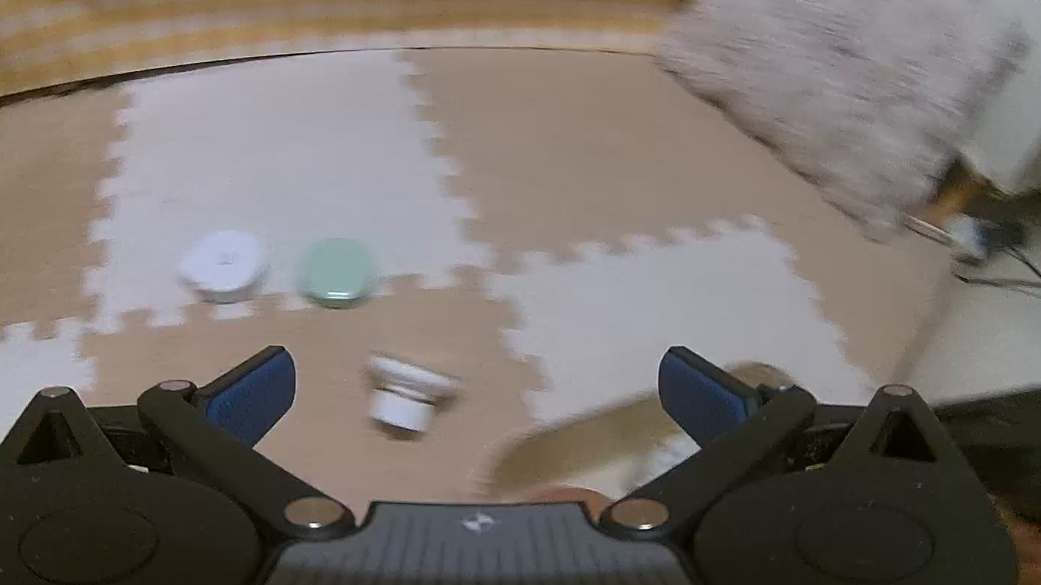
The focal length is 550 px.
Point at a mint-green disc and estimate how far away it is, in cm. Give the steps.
Location: (336, 272)
Opposite edges: (299, 272), (374, 272)
Size in pixels = 374 - 299 = 75 px
Physical size ≈ 5.1 cm
Distance = focal length · physical size / size in pixels = 550 · 5.1 / 75 = 37.4 cm
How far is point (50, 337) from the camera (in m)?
0.29
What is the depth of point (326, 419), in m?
0.30
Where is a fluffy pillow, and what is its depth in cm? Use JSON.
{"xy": [854, 35], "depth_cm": 44.4}
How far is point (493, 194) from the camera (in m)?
0.44
